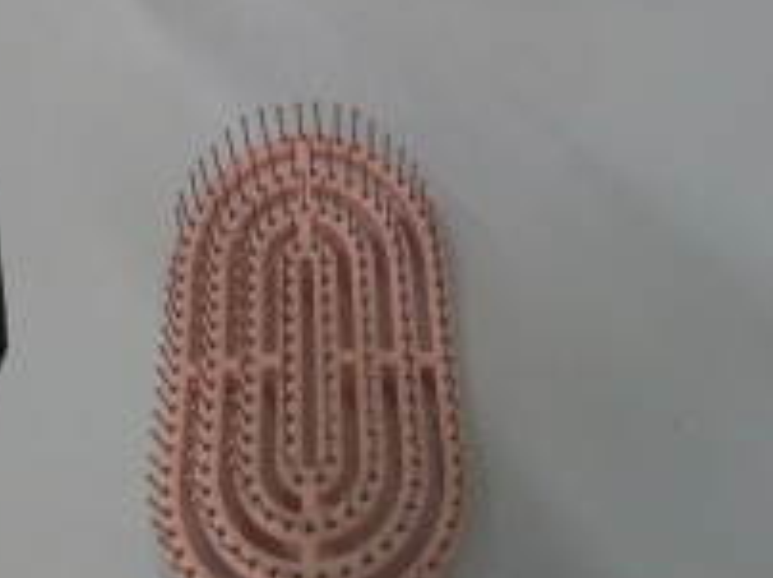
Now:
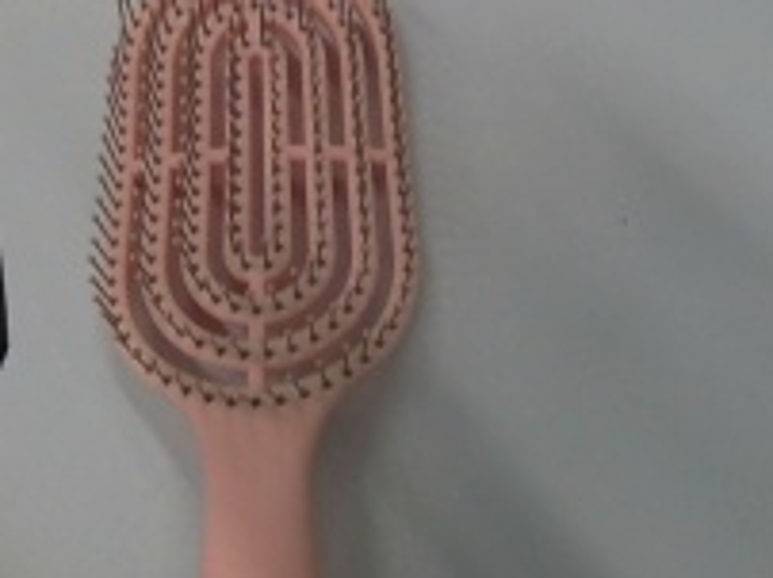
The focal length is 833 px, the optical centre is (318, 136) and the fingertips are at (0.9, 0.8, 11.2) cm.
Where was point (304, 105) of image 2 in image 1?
[353, 308]
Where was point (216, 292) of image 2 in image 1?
[269, 508]
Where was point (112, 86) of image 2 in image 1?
[169, 289]
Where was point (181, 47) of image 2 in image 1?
[235, 250]
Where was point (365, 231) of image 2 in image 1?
[415, 440]
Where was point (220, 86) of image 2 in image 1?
[272, 289]
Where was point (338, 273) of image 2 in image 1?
[390, 488]
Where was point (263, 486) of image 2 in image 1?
out of view
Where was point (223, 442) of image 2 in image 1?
out of view
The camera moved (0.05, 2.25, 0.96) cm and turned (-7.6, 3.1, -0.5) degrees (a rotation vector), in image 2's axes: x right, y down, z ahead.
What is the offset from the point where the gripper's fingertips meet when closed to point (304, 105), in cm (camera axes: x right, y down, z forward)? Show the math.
Match in image 1: (353, 308)
Lens distortion: small
Without the rotation = (353, 308) rotated by (7.6, -3.1, 0.5) degrees = (307, 195)
Shift in y = 195 − 105 = 90 px
Pixels from centre = 195 − 136 = 59 px
Depth = (focal length × move down − pixels from centre × move ahead) ÷ shift = (833 × 2.25 − 59 × 0.96) ÷ 90 = (1874.25 − 56.64) ÷ 90 = 1817.61 ÷ 90 = 20.2 cm
Right of the camera = (x − centre x) × depth ÷ focal length = (304 − 318) × 20.2 ÷ 833 = -0.3 cm
Down from the camera = (y − centre y) × depth ÷ focal length = (105 − 136) × 20.2 ÷ 833 = -0.8 cm
From the fingertips = (right, down, depth) − fingertips = (-0.3, -0.8, 20.2) − (0.9, 0.8, 11.2) = (-1.2, -1.6, 9.0) cm
Between the fingers? no
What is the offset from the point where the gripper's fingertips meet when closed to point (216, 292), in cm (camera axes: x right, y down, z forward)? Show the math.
Match in image 1: (269, 508)
Lens distortion: small
Without the rotation = (269, 508) rotated by (7.6, -3.1, 0.5) degrees = (224, 383)
Shift in y = 383 − 292 = 91 px
Pixels from centre = 383 − 136 = 247 px
Depth = (focal length × move down − pixels from centre × move ahead) ÷ shift = (833 × 2.25 − 247 × 0.96) ÷ 91 = (1874.25 − 237.12) ÷ 91 = 1637.13 ÷ 91 = 18.0 cm
Right of the camera = (x − centre x) × depth ÷ focal length = (216 − 318) × 18.0 ÷ 833 = -2.2 cm
Down from the camera = (y − centre y) × depth ÷ focal length = (292 − 136) × 18.0 ÷ 833 = 3.4 cm
From the fingertips = (right, down, depth) − fingertips = (-2.2, 3.4, 18.0) − (0.9, 0.8, 11.2) = (-3.1, 2.6, 6.8) cm
Between the fingers? no
